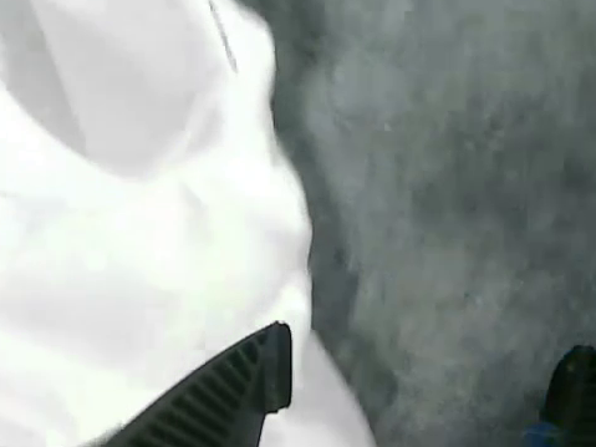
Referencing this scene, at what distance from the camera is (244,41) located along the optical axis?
164 mm

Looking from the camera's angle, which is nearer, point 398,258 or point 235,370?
point 235,370

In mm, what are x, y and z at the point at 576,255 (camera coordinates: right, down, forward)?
(93, 11, 182)

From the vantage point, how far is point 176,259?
18.1 cm

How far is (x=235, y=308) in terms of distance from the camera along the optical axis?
7.29 inches

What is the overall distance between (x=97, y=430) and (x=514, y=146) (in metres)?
0.168

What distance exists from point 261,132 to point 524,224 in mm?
89

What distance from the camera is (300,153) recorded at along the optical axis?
0.566 feet

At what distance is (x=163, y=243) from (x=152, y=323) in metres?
0.028

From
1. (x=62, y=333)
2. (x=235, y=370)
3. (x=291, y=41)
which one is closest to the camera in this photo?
(x=235, y=370)

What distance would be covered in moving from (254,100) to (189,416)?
9.9 centimetres

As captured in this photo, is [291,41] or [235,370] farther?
[291,41]

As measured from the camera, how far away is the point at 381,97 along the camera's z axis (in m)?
0.168

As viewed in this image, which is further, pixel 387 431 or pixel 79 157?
pixel 387 431

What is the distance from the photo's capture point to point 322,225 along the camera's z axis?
178mm

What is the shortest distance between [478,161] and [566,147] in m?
0.028

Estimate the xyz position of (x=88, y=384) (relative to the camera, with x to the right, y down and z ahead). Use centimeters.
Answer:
(-7.0, 5.4, 19.2)

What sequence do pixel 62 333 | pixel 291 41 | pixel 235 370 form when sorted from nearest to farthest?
pixel 235 370 < pixel 291 41 < pixel 62 333

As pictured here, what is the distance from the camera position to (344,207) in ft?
0.580

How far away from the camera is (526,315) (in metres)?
0.187

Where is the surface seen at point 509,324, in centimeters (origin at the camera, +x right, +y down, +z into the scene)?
(7.3, 3.5, 18.8)

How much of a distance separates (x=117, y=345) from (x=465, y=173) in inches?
4.97

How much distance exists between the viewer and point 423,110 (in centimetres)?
16.9
